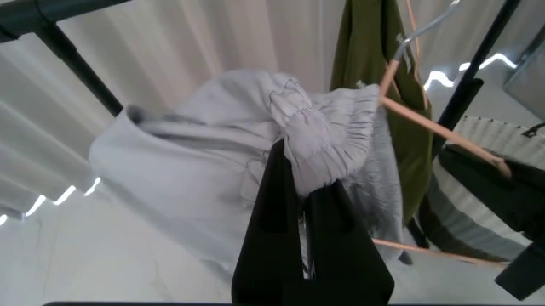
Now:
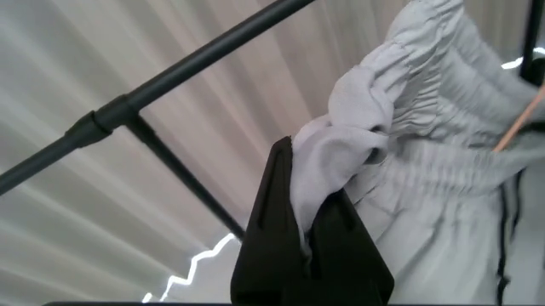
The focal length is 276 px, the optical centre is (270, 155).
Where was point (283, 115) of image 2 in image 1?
[247, 46]
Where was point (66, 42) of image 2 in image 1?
out of view
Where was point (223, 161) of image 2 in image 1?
[172, 76]
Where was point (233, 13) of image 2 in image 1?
out of view
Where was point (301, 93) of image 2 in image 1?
[271, 29]
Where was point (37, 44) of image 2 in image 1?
out of view
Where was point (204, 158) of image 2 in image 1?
[152, 67]
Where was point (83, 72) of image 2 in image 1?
out of view
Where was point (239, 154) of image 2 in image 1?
[191, 73]
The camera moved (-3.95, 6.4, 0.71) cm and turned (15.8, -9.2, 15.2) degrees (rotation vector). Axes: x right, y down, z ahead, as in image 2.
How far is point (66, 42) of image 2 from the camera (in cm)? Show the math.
In image 1: out of view, so can't triangulate
Estimated depth ≈ 80.0 cm
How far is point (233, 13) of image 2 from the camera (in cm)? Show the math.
In image 1: out of view, so can't triangulate
Estimated depth ≈ 90.6 cm
